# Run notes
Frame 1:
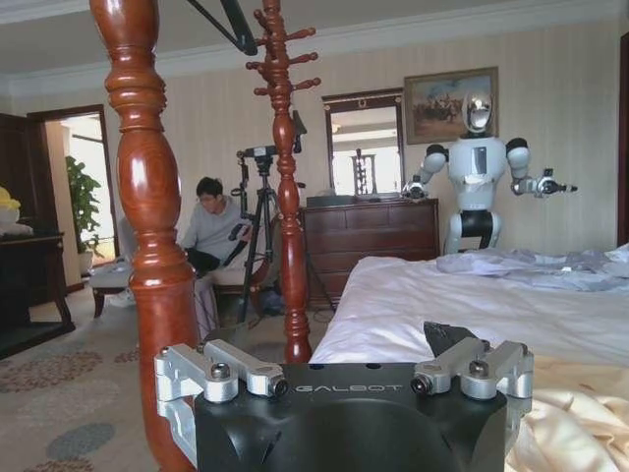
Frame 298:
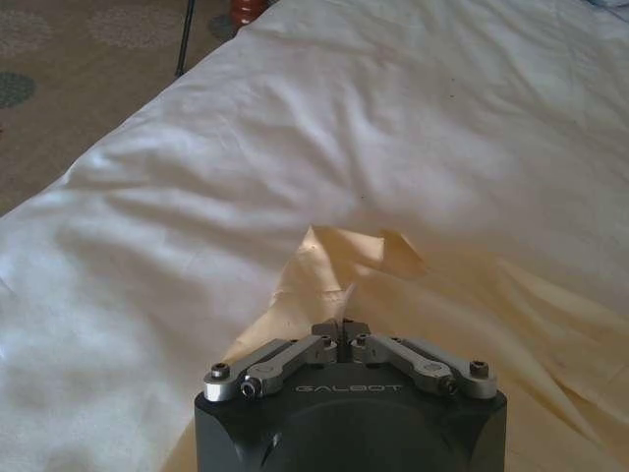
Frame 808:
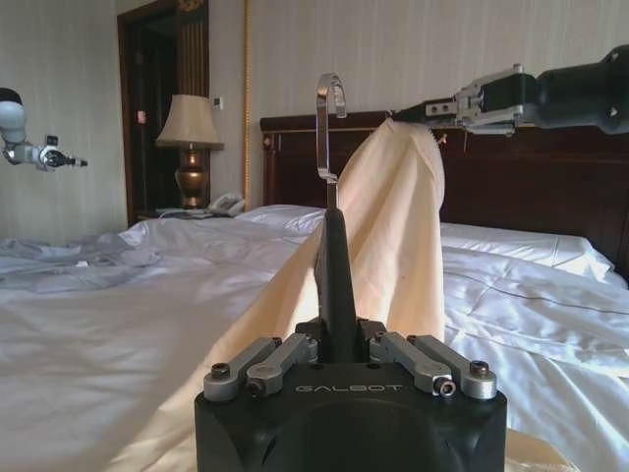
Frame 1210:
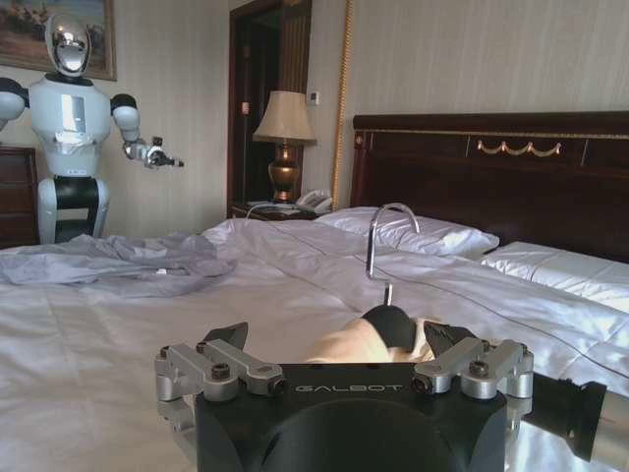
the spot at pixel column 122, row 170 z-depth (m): 3.19
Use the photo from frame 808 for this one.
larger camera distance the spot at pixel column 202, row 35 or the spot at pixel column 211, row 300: spot at pixel column 202, row 35
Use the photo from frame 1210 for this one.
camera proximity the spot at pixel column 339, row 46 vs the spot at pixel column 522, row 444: spot at pixel column 522, row 444
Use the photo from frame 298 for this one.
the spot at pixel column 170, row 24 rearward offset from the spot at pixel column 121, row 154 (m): 1.47
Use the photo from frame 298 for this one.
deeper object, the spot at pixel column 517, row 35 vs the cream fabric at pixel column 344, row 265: spot at pixel column 517, row 35
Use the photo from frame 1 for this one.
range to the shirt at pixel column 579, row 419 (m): 0.39
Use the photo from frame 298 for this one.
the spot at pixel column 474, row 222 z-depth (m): 0.31
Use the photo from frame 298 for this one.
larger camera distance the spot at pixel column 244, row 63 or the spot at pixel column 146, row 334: spot at pixel column 244, row 63
